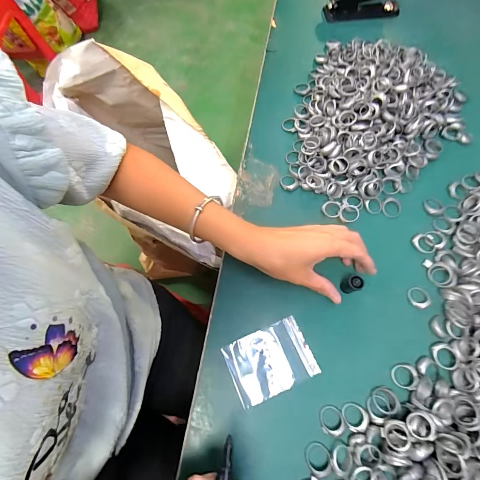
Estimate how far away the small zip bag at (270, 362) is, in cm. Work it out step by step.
Edge pixels: (232, 382), (308, 344)
Real size ~ 8.7 cm
Size in pixels = sqrt((308 - 232)**2 + (382 - 344)**2) = 85 px
Focal length ~ 310 px
Depth = focal length * real size / size in pixels = 310 * 8.7 / 85 = 31.7 cm
